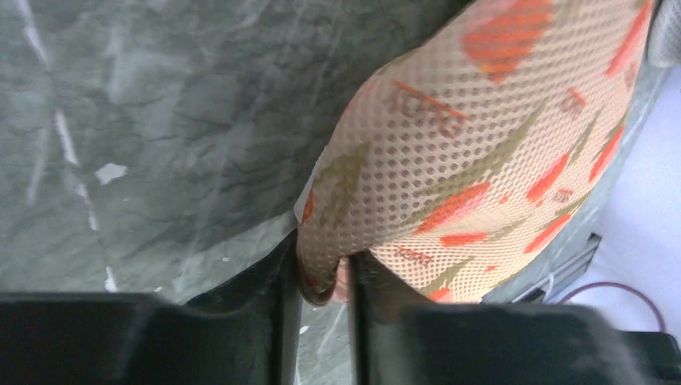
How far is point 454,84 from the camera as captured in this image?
0.099m

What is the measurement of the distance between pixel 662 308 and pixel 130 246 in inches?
27.85

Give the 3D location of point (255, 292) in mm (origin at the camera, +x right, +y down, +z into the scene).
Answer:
(-20, 23, 81)

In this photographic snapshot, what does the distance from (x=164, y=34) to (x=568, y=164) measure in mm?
163

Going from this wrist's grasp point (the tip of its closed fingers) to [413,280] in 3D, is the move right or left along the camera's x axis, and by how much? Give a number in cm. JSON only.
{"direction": "right", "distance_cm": 4.1}

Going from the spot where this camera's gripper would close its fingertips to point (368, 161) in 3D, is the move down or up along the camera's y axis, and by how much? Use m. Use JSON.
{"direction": "up", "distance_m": 0.027}

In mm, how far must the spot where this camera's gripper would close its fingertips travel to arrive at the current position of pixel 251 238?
35

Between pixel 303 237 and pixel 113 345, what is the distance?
8.5 cm

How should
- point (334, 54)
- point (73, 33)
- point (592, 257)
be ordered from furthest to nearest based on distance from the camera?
point (592, 257), point (334, 54), point (73, 33)

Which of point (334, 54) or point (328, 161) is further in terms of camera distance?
point (334, 54)

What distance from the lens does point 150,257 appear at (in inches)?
5.28

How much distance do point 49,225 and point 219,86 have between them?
0.233 feet

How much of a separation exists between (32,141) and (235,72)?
6.4 centimetres

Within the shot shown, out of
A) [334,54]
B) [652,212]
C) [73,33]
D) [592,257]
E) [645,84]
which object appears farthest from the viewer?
[592,257]

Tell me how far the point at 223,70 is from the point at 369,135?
5.8cm

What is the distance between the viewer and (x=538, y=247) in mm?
192

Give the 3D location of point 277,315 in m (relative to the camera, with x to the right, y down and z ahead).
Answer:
(-0.017, 0.033, 0.093)

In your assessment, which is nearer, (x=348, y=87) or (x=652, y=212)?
(x=348, y=87)

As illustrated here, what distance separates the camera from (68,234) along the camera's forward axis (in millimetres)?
114

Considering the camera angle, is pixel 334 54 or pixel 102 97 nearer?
pixel 102 97

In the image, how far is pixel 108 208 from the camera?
11.8 centimetres

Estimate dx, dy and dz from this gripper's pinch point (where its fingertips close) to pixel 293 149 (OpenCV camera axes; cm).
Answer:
(-1.4, -3.7, 0.2)

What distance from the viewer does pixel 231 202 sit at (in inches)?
5.70

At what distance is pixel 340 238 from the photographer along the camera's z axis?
11.2cm

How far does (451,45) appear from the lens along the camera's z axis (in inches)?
3.99

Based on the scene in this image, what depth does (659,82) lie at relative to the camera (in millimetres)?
408

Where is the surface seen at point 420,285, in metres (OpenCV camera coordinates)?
(0.039, 0.044, 0.167)
